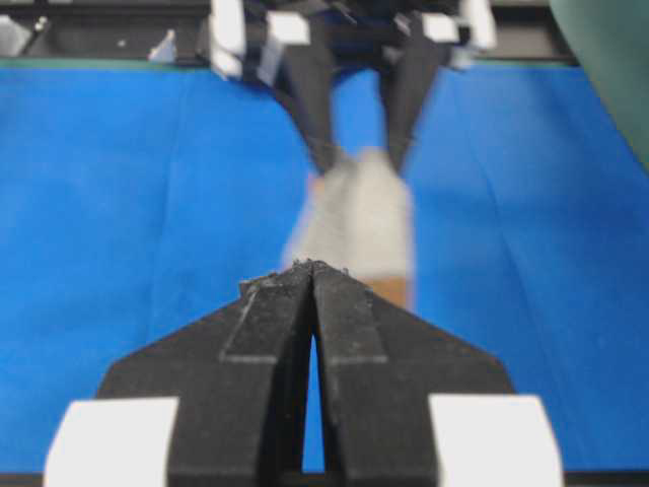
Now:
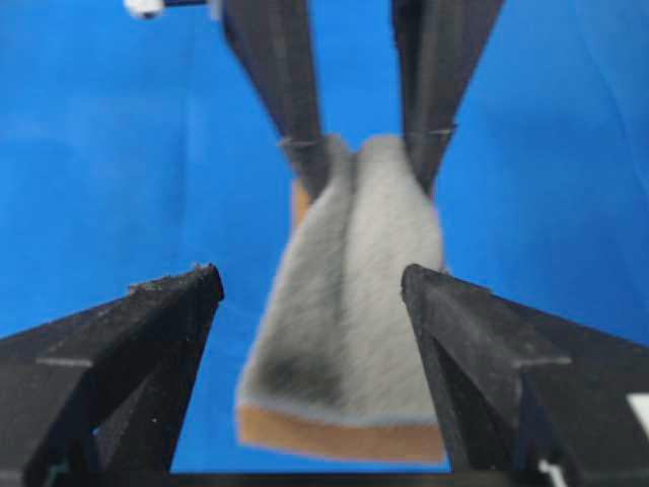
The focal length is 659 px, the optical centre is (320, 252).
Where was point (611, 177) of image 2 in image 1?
[487, 235]
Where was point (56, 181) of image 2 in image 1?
[60, 207]
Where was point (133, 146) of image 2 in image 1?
[125, 188]
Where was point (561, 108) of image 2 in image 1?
[455, 188]
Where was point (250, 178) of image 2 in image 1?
[217, 216]
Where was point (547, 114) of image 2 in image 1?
[444, 192]
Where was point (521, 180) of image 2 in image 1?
[422, 232]
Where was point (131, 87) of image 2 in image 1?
[126, 149]
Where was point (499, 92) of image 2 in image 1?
[410, 175]
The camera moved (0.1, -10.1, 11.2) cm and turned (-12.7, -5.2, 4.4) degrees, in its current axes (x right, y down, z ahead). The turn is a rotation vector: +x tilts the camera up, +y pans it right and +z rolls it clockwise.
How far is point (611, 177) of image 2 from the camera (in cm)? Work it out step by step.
Match in image 1: (487, 235)
Lens distortion: small
With the camera's turn undone = (487, 235) rotated by (12.7, 5.2, -4.4) degrees = (552, 67)
Parallax in y = 67 - 177 = -110 px
Pixels from centre = 67 - 252 = -185 px
Depth = (focal length * move down - pixels from centre * move ahead) / parallax = (659 * (-10.1) - (-185) * 11.2) / (-110) = (-6655.9 - (-2072)) / (-110) = -4583.9 / (-110) = 41.7 cm
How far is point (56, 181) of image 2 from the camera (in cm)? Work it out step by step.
Match in image 1: (60, 207)
Lens distortion: small
With the camera's turn undone = (60, 207) rotated by (12.7, 5.2, -4.4) degrees = (111, 78)
Parallax in y = 78 - 181 = -103 px
Pixels from centre = 78 - 252 = -174 px
Depth = (focal length * move down - pixels from centre * move ahead) / parallax = (659 * (-10.1) - (-174) * 11.2) / (-103) = (-6655.9 - (-1948.8)) / (-103) = -4707.1 / (-103) = 45.7 cm
